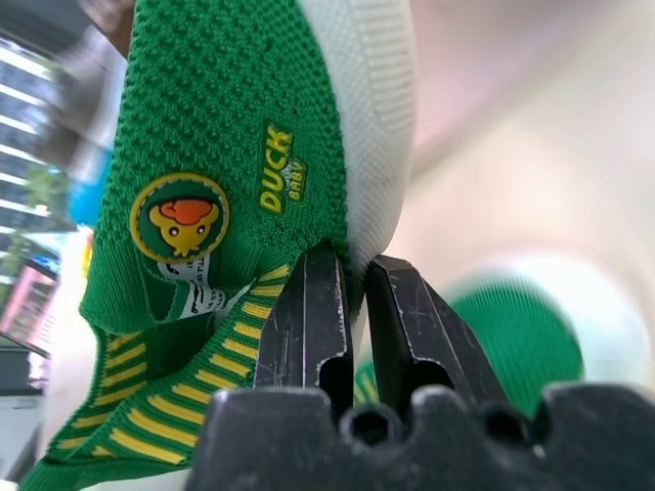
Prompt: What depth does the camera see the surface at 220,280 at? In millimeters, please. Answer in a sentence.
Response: Its depth is about 119 mm.

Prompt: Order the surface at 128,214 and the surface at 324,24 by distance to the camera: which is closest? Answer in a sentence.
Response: The surface at 324,24 is nearer the lens.

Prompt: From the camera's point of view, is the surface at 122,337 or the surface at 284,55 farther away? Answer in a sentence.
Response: I'd go with the surface at 122,337.

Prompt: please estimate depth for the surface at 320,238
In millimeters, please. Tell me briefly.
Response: Roughly 96 mm.

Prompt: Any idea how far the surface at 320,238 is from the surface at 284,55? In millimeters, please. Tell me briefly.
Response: Best guess: 40 mm.

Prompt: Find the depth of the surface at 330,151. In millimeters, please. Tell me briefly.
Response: Depth: 82 mm.

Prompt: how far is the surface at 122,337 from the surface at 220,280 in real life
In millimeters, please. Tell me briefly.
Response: Roughly 35 mm in a straight line.

